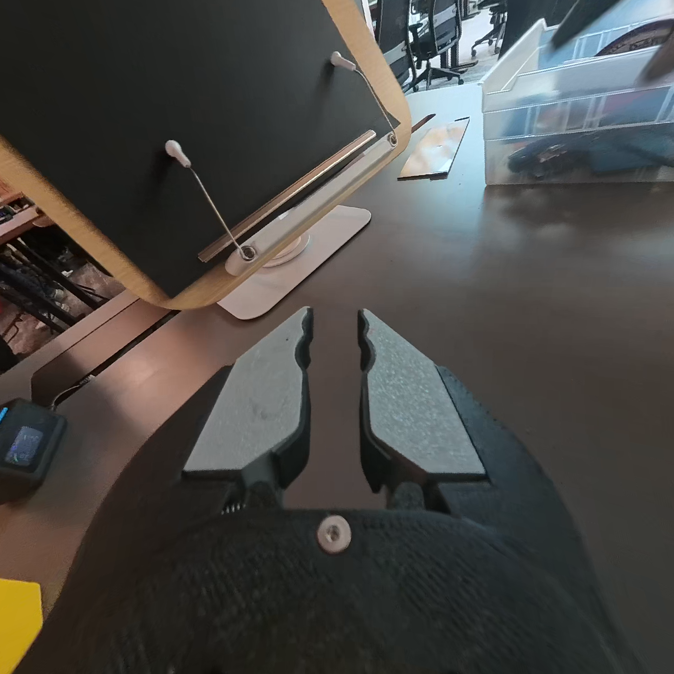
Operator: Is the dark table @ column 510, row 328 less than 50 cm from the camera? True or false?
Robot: true
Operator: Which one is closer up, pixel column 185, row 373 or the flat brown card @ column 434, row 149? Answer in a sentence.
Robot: Of pixel column 185, row 373 and the flat brown card @ column 434, row 149, the camera is closer to pixel column 185, row 373.
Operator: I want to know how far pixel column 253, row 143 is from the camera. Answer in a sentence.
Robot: Measured from the camera, pixel column 253, row 143 is 23.3 cm away.
